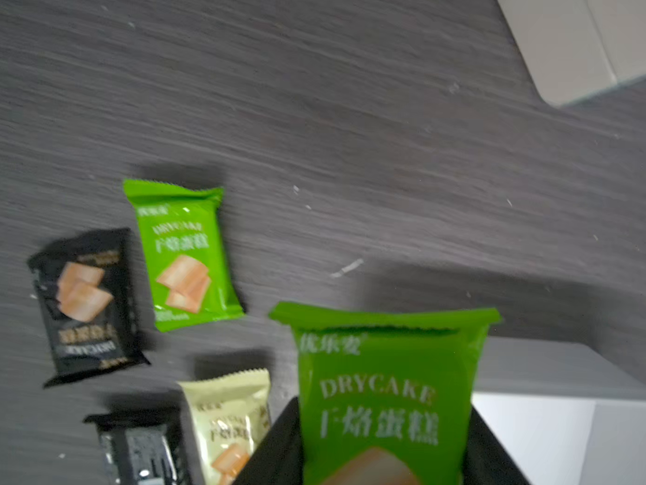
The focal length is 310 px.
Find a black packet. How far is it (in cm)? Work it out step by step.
Position in the image: (93, 344)
Edges: (75, 237), (96, 375)
Size in pixels = √((96 − 75)² + (375 − 237)²) = 140 px
Physical size ≈ 7.6 cm
Depth = focal length × physical size ÷ size in pixels = 310 × 7.6 ÷ 140 = 16.8 cm
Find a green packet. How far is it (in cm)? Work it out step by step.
Position in the image: (192, 291)
Edges: (172, 184), (199, 323)
Size in pixels = √((199 − 172)² + (323 − 184)²) = 142 px
Physical size ≈ 7.7 cm
Depth = focal length × physical size ÷ size in pixels = 310 × 7.7 ÷ 142 = 16.8 cm
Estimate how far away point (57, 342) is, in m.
0.178
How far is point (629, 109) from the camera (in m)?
0.198
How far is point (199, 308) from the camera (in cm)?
18.4
